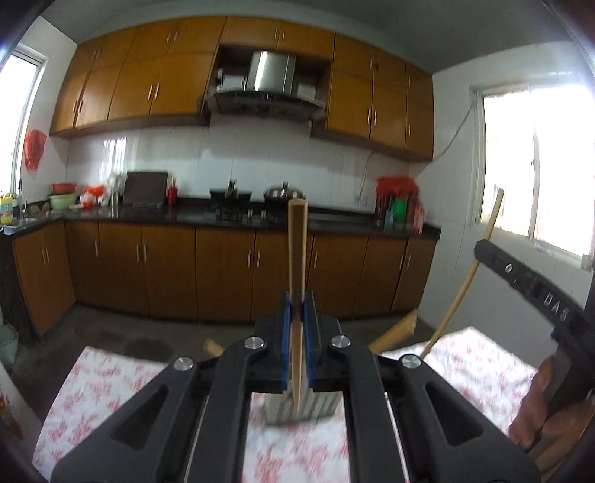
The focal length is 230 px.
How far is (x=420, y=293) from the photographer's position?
1.817m

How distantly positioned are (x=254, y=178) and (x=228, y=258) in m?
0.772

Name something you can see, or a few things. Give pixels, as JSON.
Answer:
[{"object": "flowered tablecloth", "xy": [100, 390]}, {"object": "pale slotted utensil holder", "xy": [297, 409]}]

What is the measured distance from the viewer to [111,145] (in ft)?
4.616

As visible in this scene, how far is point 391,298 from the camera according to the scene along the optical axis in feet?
5.711

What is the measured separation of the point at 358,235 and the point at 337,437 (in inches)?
52.82

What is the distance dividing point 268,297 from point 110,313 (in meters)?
1.256

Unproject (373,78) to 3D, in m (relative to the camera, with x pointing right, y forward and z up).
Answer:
(0.627, 1.436, 1.340)

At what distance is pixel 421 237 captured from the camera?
165.4 centimetres

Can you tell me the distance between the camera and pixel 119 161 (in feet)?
4.820

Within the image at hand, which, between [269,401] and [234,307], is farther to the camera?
[234,307]

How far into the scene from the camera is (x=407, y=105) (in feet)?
5.124

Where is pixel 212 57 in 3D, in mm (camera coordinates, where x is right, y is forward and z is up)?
(-595, 1143, 1321)

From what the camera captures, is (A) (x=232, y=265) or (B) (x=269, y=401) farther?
(A) (x=232, y=265)

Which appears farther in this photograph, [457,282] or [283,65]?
[457,282]

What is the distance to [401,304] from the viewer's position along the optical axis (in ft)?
5.860

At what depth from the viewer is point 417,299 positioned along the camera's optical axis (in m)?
1.826

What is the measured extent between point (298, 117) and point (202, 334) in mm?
1775
